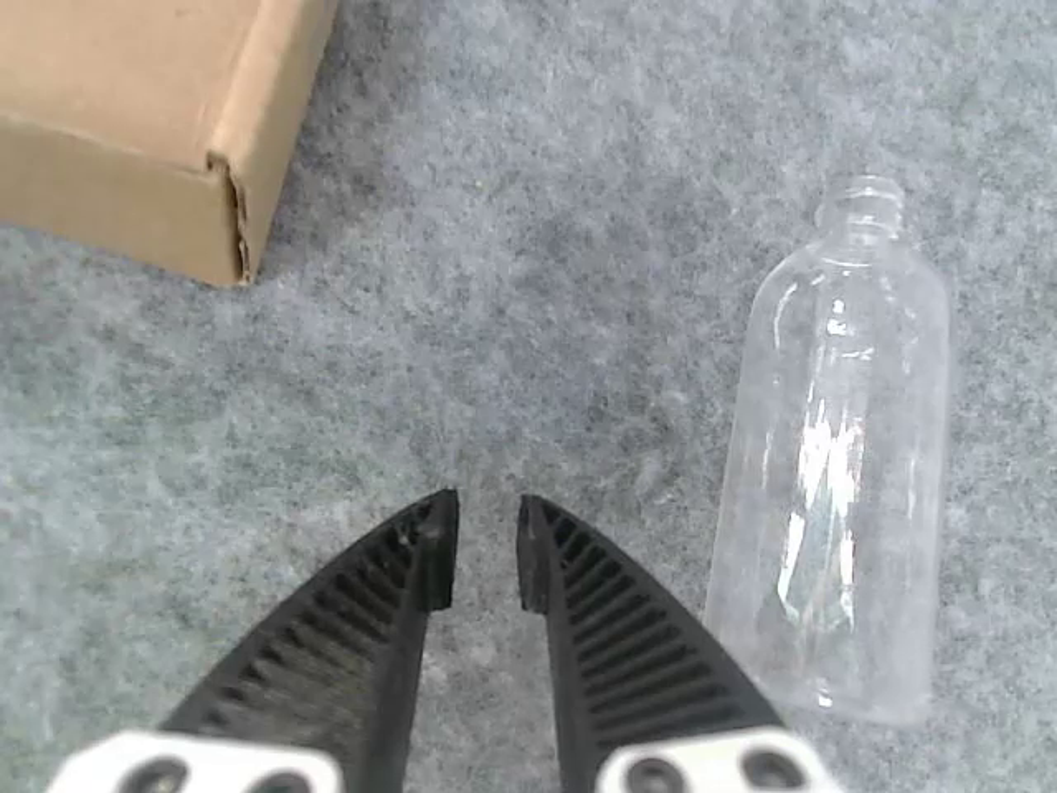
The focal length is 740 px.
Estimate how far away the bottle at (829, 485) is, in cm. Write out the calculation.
Physical size ≈ 13.3 cm
Edges: (813, 705), (853, 176)
Size in pixels = √((853 − 813)² + (705 − 176)²) = 531 px
Depth = focal length × physical size ÷ size in pixels = 740 × 13.3 ÷ 531 = 18.5 cm
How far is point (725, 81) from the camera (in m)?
0.19
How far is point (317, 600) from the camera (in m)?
0.10
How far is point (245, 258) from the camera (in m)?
0.13
